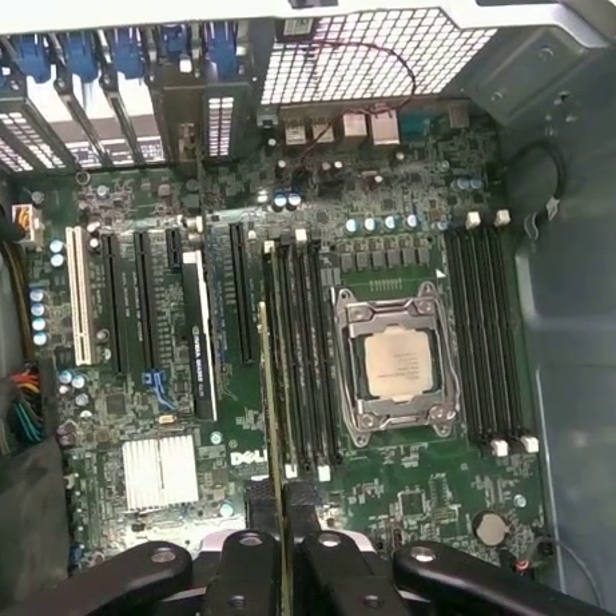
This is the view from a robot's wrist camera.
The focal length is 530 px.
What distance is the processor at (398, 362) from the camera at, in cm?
34.2 cm

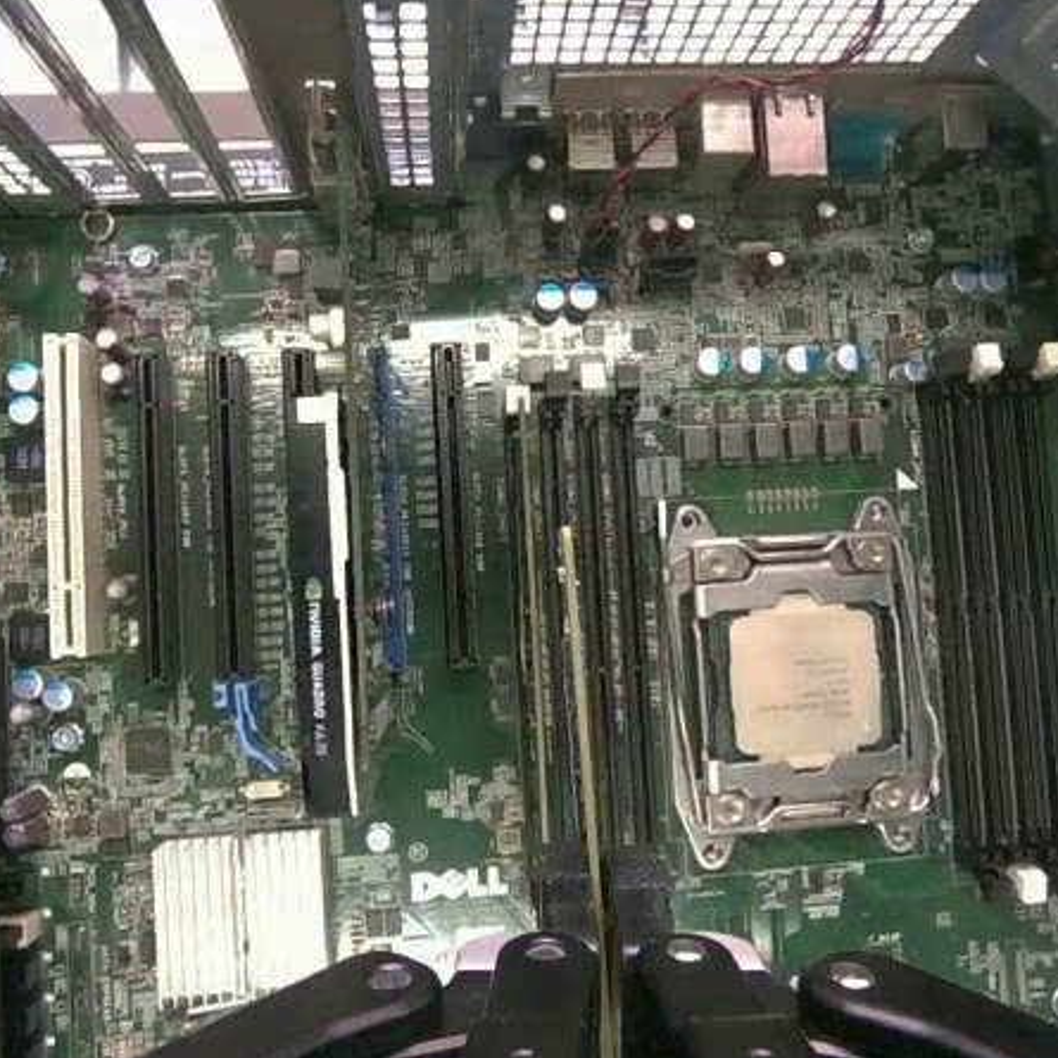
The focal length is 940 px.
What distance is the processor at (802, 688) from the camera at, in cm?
26.5 cm

